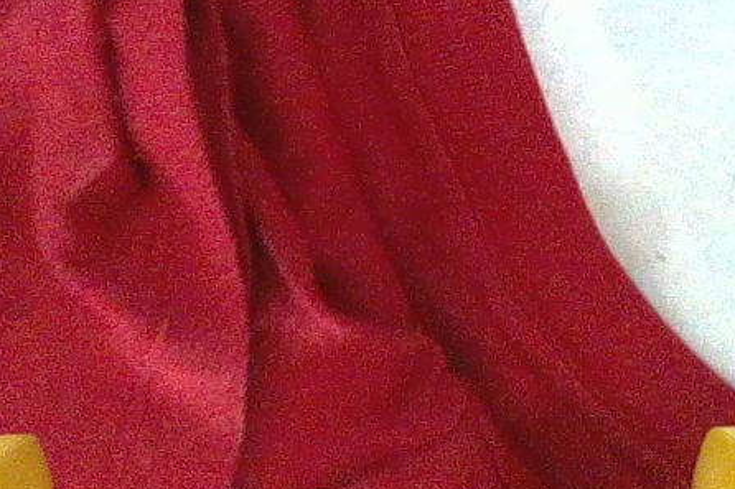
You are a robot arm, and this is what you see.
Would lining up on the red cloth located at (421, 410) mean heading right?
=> yes
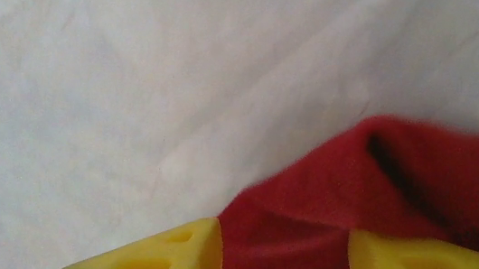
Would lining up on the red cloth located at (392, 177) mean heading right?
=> yes
